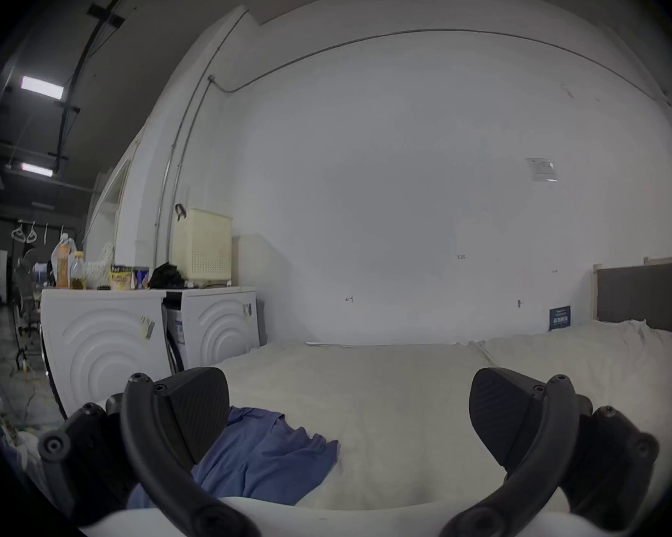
**Question:** So how far away from us is the point at (261, 162) in this picture?
**Answer:** Roughly 1.56m

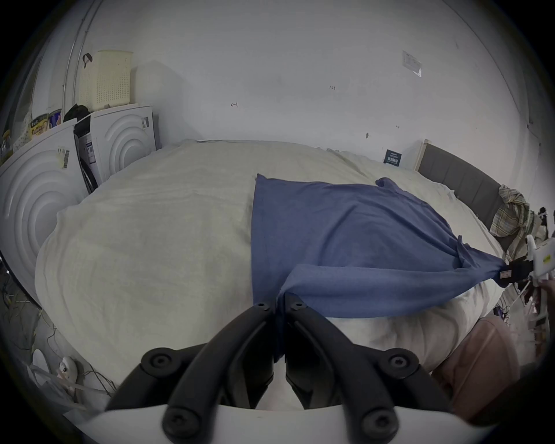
**Question:** So how far away from us is the point at (339, 245) in this picture?
**Answer:** Roughly 0.26m

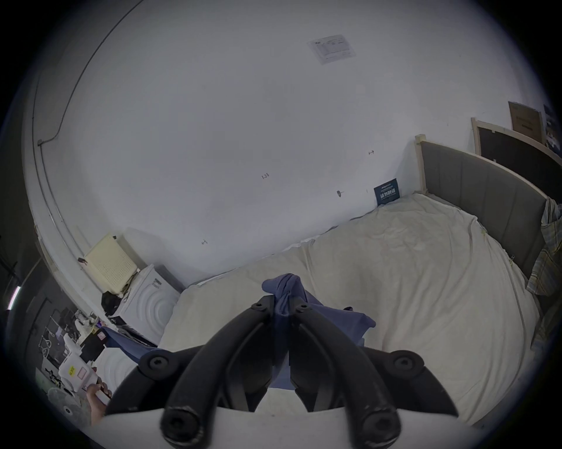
**Question:** So how far away from us is the point at (343, 199) in this picture?
**Answer:** Roughly 0.95m

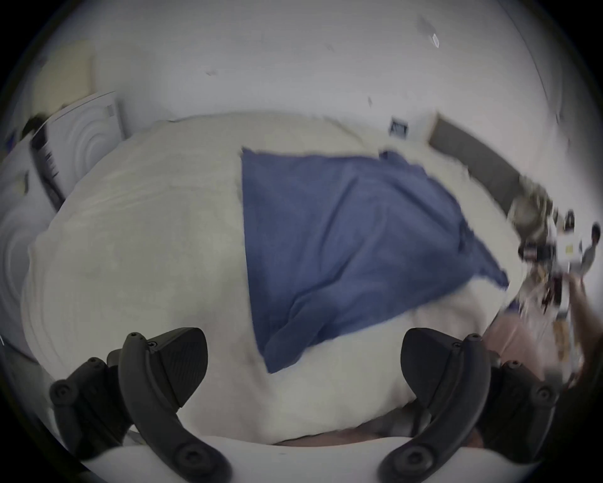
**Question:** So how far away from us is the point at (415, 132) in this picture?
**Answer:** Roughly 1.07m

